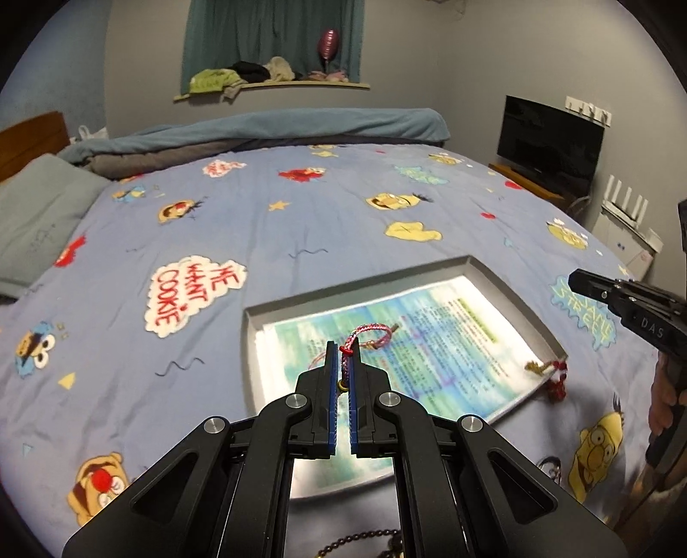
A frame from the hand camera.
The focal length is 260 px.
Does the gap between the lens and point (338, 57) exceed 300 cm? Yes or no?
No.
Need depth of point (326, 136) from the camera. A rough figure will do. Reply in plain English.
The camera's distance to point (326, 136) comes out to 97 cm.
What's the straight distance from point (338, 57) over to point (326, 136)? A rough figure will do. Reply in plain English.
The Euclidean distance from point (338, 57) to point (326, 136) measures 175 cm.
Please tell me the depth of point (479, 296) as seen from the camera. A rough figure will do. Reply in plain English.
Relative to the camera, point (479, 296) sits at a depth of 31 cm.
